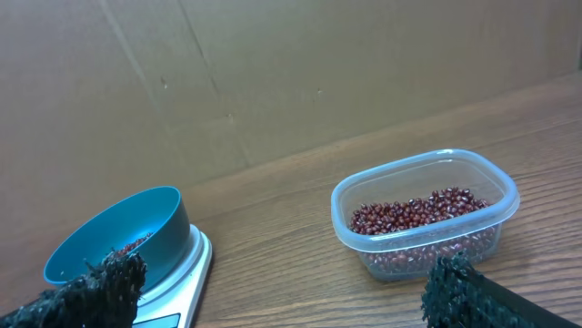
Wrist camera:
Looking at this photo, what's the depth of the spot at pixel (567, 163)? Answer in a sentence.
In camera coordinates, the spot at pixel (567, 163) has a depth of 13.7 in.
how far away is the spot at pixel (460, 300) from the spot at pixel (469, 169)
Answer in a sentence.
The distance separating the spot at pixel (469, 169) and the spot at pixel (460, 300) is roughly 10.5 in.
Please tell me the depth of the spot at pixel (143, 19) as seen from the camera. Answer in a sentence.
From the viewpoint of this photo, the spot at pixel (143, 19) is 21.5 in away.
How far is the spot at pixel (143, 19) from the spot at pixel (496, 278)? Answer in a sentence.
Measured in 3D, the distance from the spot at pixel (143, 19) to the spot at pixel (496, 278) is 25.7 in.
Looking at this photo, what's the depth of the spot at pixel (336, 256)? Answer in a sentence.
As far as I can tell, the spot at pixel (336, 256) is 13.5 in from the camera.
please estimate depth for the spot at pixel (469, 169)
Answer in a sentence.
The photo places the spot at pixel (469, 169) at a depth of 12.0 in.
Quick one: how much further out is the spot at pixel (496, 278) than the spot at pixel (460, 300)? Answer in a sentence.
Compared with the spot at pixel (460, 300), the spot at pixel (496, 278) is farther from the lens by 7.0 in.
